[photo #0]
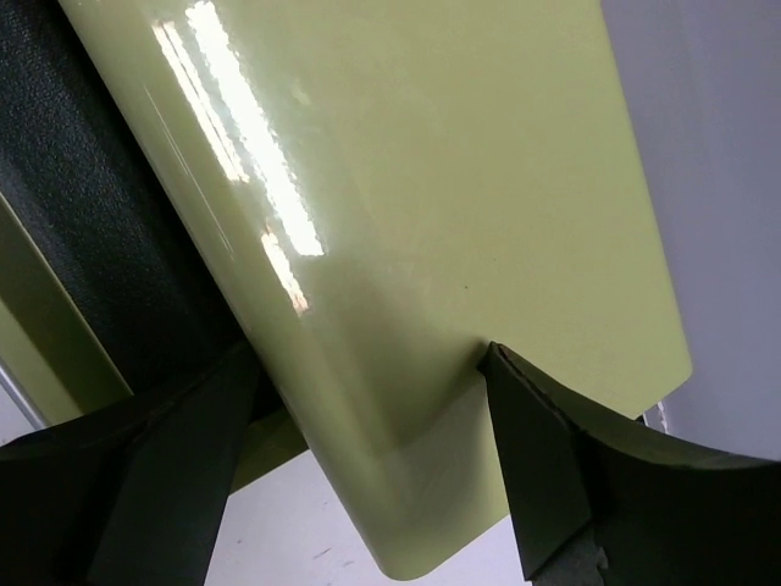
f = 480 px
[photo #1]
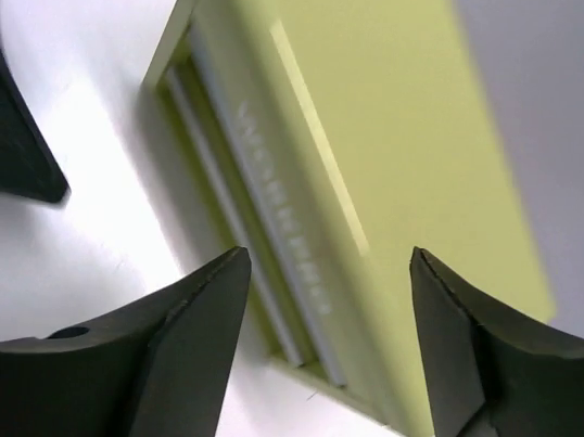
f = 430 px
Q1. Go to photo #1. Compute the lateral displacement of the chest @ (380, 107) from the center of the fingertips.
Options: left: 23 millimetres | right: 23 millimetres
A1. right: 23 millimetres

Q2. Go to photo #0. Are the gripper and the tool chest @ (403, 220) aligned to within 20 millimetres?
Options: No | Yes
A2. No

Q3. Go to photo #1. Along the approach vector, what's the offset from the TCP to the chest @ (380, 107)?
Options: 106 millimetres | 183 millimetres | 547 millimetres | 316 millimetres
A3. 106 millimetres

